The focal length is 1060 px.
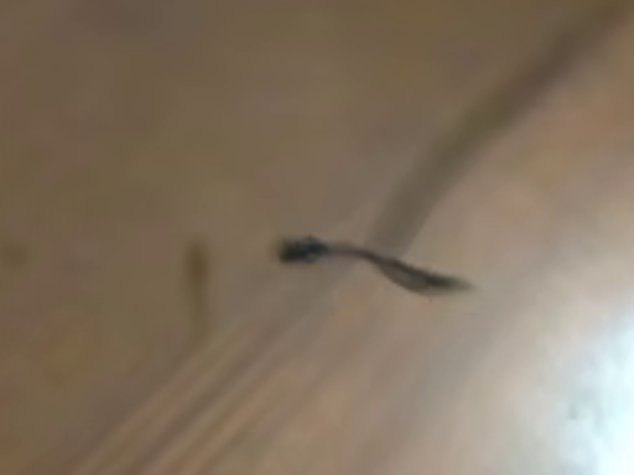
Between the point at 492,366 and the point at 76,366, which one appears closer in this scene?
the point at 76,366

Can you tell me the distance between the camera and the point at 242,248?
1.518 feet

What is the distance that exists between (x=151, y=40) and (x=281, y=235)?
0.10 meters

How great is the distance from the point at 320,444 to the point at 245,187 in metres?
0.11

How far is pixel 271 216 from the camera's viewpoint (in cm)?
47.0

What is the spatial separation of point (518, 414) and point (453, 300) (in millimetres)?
60

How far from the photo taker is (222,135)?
18.65 inches

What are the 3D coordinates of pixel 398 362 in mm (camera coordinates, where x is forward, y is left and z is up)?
(466, -37, -55)

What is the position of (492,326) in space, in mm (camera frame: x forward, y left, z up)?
(482, -81, -41)

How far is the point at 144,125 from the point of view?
466 millimetres

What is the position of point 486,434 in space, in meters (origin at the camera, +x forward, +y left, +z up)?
(0.468, -0.076, -0.089)

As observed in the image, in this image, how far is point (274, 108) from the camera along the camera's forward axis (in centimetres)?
48.2

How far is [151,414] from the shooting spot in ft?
1.43

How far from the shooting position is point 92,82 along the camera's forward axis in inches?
18.33

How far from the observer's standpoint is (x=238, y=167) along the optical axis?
1.547ft

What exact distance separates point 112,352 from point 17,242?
0.183ft

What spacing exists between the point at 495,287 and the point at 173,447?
0.16 metres

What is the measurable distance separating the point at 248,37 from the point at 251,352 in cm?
14.1

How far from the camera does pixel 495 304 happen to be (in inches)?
19.10
